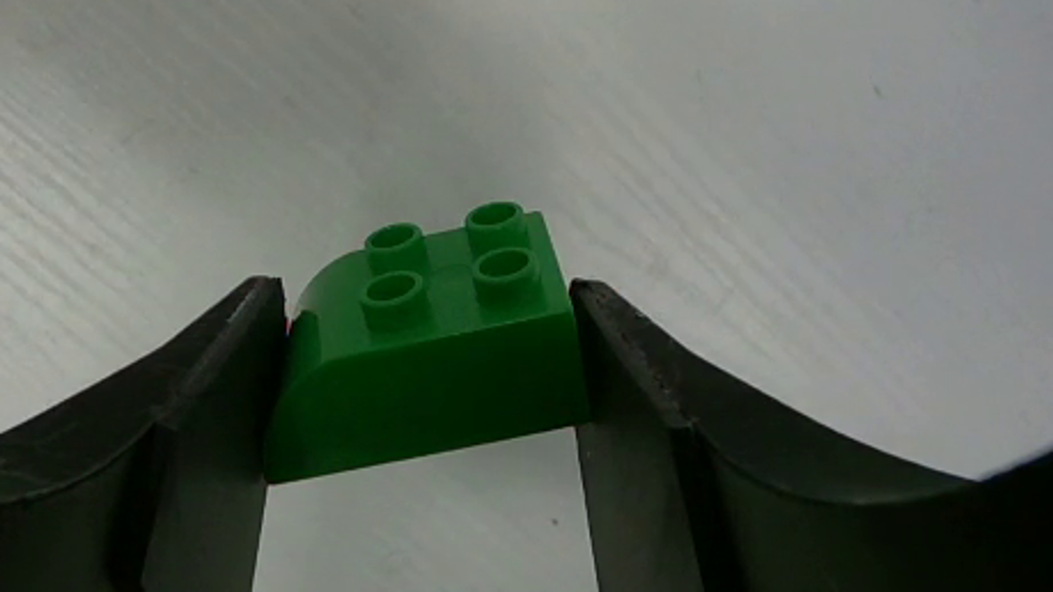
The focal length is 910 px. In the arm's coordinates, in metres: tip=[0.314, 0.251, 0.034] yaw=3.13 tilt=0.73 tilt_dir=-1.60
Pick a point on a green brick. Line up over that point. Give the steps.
Green brick: at (434, 343)
Going straight down, the gripper lands at: (423, 299)
Gap right in the image ≈ 0.002 m
Gap up in the image ≈ 0.001 m
Image right, in the arm's axes = (cos(yaw), sin(yaw)) = (cos(3.13), sin(3.13)) = (-1.000, 0.012)
Image up, in the arm's axes = (-sin(yaw), cos(yaw)) = (-0.012, -1.000)
Move = gap right × image right + gap up × image up = 0.002 × (-1.000, 0.012) + 0.001 × (-0.012, -1.000) = (-0.002, -0.001) m
Goal = tip + move = (0.314, 0.251) + (-0.002, -0.001) = (0.312, 0.250) m
Length of the move = √((-0.002)² + (-0.001)²) = 0.002 m
Lined up already (within 0.02 m)? 0.002 < 0.02, so yes
